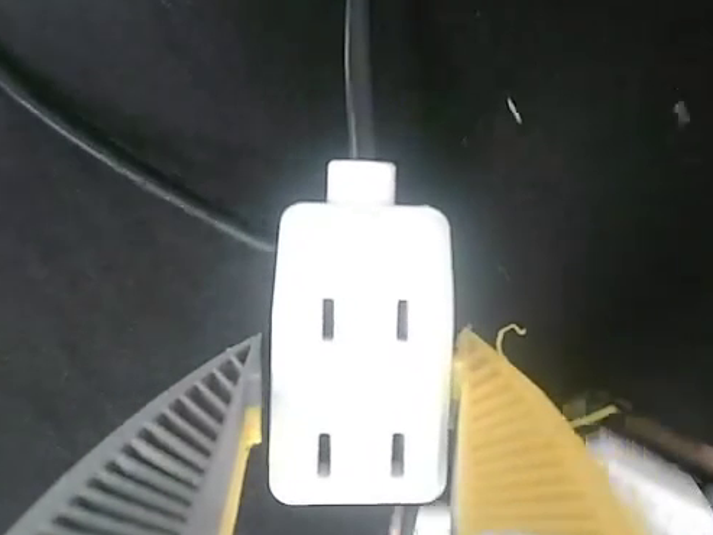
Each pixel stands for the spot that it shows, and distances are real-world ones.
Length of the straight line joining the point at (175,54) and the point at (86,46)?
Best guess: 1.8 cm.

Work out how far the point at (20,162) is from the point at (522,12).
It comes to 11.3 cm.

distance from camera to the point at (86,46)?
The point at (86,46) sits about 13.4 cm away.

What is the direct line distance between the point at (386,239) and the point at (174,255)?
About 6.4 cm apart.

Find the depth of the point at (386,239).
It's about 11.8 cm away.

